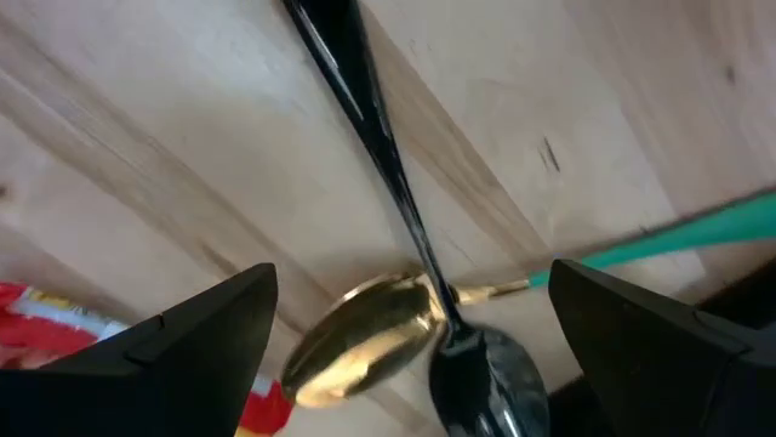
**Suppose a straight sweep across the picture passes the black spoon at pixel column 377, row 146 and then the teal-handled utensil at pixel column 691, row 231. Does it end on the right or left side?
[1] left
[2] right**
2

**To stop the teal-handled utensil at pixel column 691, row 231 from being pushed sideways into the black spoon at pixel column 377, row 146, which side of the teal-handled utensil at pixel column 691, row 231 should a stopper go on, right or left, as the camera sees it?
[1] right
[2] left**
2

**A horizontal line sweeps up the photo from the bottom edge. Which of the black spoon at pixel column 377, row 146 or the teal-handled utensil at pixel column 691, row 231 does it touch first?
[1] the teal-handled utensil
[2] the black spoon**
1

